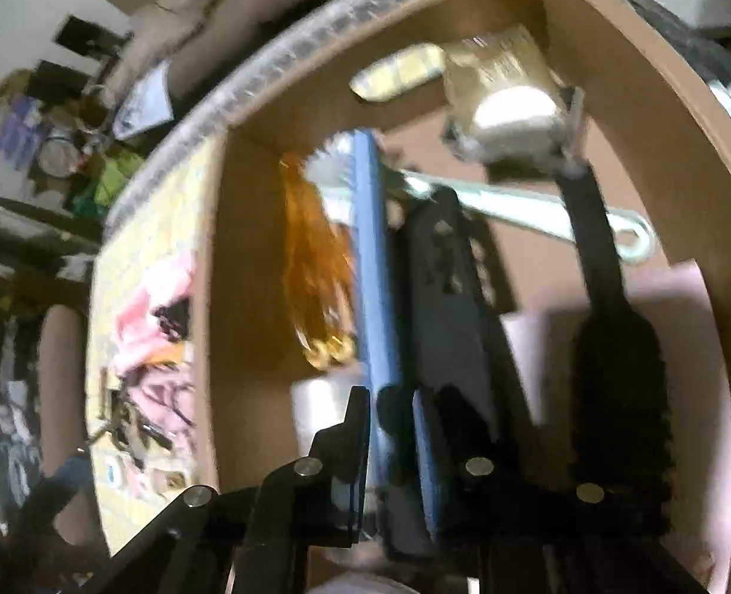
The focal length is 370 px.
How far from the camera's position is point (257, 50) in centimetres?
77.5

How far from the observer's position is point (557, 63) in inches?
6.58

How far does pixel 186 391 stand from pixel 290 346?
0.130m

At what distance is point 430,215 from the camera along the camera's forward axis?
0.162m

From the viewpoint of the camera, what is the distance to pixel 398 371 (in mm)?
144

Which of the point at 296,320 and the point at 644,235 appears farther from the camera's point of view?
the point at 296,320

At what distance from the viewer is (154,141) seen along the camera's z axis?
3.174ft

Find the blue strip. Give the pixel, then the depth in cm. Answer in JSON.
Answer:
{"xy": [376, 285], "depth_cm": 15.6}

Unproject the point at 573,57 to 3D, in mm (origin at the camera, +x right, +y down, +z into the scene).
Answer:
(110, -131, 142)

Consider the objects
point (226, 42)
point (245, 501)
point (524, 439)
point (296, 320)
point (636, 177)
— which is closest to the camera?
point (245, 501)

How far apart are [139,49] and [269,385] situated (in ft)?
3.873

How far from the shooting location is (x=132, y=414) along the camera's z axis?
330mm

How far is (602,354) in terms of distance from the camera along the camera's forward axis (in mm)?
97

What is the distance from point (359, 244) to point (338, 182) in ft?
0.227

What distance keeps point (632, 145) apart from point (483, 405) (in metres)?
0.139

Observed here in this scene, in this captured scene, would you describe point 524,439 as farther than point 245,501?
Yes

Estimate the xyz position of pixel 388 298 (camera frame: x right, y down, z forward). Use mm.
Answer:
(10, 0, 154)

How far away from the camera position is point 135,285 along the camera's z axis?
435 mm
